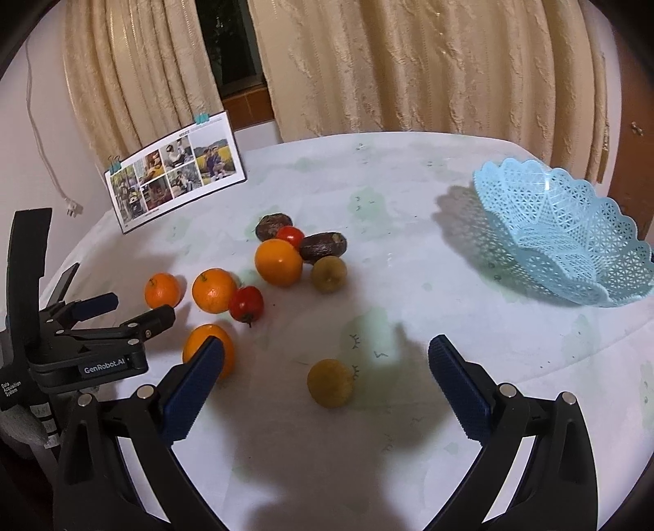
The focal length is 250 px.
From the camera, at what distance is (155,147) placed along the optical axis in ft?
1.174

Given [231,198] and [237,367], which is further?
[231,198]

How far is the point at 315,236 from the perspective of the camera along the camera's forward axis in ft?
0.690

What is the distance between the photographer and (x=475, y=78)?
1.623 ft

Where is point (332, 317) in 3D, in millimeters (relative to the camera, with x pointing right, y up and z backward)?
(6, -36, -178)

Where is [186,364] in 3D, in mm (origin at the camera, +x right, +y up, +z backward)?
(-52, -37, -79)

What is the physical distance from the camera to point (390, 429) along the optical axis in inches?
4.45

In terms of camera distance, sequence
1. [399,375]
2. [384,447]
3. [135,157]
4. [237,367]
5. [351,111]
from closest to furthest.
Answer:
1. [384,447]
2. [399,375]
3. [237,367]
4. [135,157]
5. [351,111]

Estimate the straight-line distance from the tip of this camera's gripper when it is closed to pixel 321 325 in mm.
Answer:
46

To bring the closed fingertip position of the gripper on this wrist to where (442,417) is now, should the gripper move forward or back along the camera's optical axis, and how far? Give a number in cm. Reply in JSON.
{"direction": "back", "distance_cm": 1.9}

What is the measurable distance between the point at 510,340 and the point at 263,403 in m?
0.169

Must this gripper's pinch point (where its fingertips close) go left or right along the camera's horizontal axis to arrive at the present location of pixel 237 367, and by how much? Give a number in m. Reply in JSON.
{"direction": "left", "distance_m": 0.062}

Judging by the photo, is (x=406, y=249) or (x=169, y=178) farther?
(x=169, y=178)

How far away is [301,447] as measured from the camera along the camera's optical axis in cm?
11.4

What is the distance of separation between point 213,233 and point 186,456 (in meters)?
0.260

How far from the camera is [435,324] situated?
156 millimetres

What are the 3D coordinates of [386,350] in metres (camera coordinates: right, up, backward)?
(0.040, -0.052, -0.151)

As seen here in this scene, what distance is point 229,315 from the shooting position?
196 mm

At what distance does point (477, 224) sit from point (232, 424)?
0.275m

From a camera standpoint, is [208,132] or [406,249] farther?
[208,132]

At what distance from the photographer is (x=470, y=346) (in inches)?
5.40

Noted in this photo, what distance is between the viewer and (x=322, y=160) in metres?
0.418

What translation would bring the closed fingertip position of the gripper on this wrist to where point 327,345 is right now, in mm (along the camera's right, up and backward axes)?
(1, -15, -32)

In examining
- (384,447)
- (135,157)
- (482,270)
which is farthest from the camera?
(135,157)

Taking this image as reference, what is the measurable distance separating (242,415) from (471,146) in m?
0.546

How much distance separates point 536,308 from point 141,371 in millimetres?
268

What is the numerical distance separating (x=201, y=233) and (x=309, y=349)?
0.786 feet
